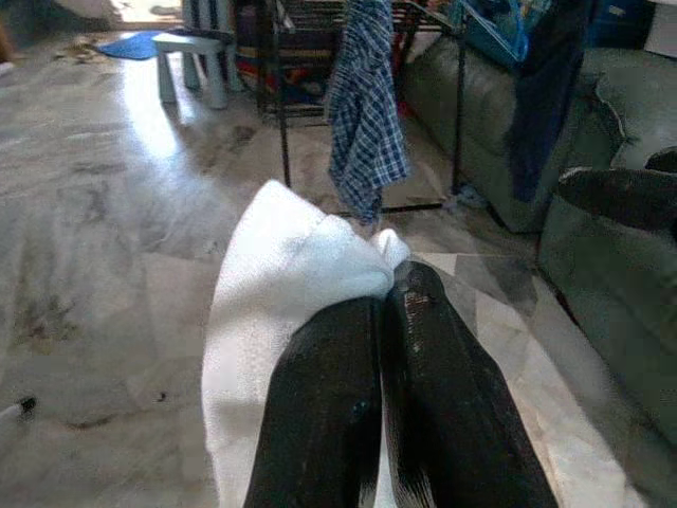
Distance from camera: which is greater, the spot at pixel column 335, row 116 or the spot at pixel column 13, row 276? spot at pixel column 13, row 276
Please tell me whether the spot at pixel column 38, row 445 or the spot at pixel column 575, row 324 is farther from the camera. spot at pixel column 575, row 324
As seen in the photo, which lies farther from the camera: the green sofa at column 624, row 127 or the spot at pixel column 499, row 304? spot at pixel column 499, row 304
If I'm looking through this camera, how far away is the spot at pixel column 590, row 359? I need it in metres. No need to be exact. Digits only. 1.01
